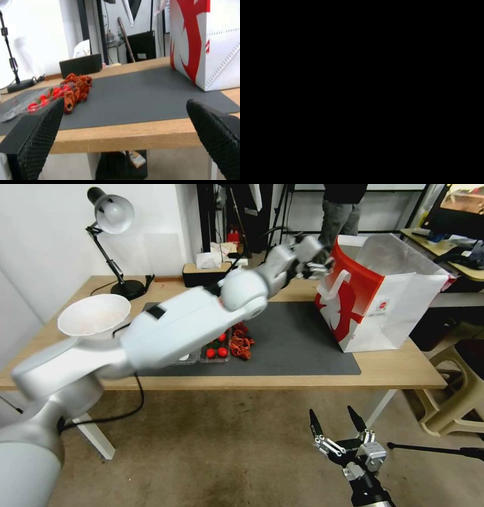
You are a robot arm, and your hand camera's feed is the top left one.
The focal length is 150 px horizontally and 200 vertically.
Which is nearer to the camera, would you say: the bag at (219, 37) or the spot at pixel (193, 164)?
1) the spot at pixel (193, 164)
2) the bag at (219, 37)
2
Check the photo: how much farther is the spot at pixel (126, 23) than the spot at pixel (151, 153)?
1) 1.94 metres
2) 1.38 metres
2
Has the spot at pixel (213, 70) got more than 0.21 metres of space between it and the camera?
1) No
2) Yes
2
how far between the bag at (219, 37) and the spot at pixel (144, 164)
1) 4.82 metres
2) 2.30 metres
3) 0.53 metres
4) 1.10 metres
4
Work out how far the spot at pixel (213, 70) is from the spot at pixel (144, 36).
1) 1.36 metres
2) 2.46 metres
2
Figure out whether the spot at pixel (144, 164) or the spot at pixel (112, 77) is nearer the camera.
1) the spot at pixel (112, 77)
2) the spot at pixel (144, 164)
1
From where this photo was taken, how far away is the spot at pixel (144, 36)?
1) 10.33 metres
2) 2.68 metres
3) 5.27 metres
2
